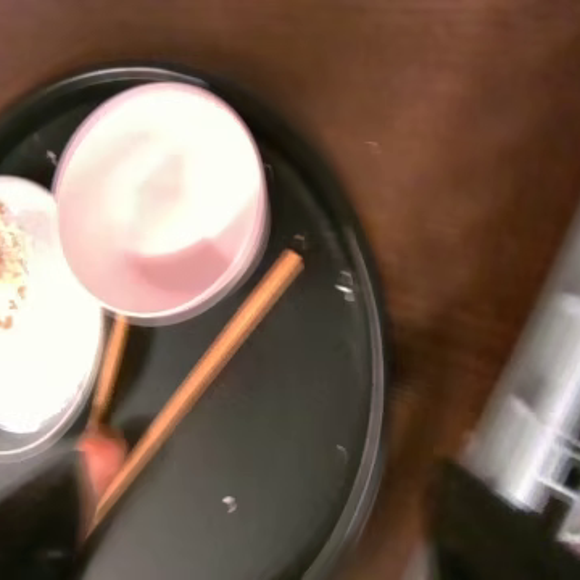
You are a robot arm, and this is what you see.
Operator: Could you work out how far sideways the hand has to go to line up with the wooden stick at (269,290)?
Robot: Right: 1.1 centimeters.
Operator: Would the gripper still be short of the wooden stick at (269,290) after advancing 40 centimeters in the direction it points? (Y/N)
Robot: N.
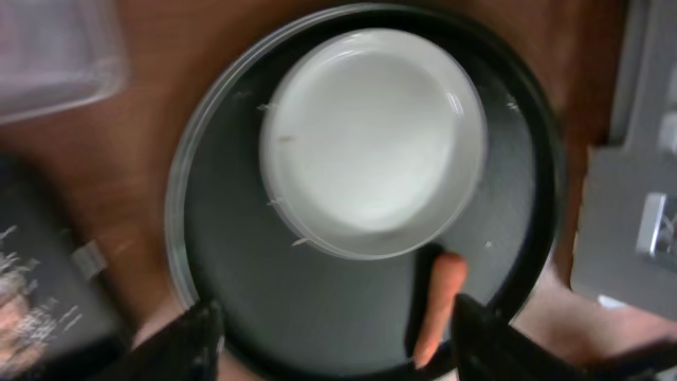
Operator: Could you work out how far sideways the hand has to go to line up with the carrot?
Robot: Right: 10.2 centimeters.
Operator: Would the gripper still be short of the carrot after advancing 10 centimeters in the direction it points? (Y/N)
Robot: Y.
